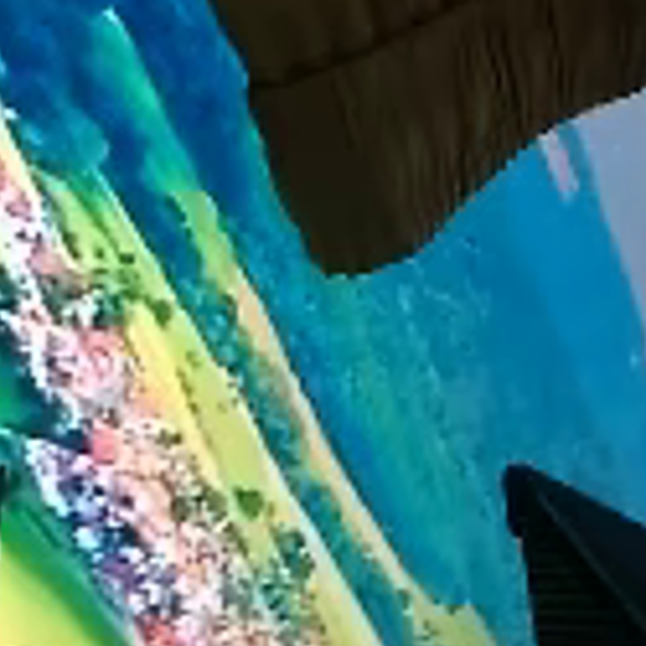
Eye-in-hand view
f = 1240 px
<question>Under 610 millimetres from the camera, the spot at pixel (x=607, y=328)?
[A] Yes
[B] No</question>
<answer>[A]</answer>
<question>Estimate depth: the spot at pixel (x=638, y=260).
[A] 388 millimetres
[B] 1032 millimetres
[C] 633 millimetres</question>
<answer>[A]</answer>
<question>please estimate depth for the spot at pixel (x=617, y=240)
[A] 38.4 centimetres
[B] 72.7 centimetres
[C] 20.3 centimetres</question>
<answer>[A]</answer>
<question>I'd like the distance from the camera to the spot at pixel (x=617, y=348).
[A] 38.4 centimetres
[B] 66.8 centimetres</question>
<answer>[A]</answer>
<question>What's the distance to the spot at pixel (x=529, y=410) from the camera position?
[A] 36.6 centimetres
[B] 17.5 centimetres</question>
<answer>[A]</answer>
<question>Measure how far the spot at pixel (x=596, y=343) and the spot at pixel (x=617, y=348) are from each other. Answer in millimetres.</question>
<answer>9 millimetres</answer>
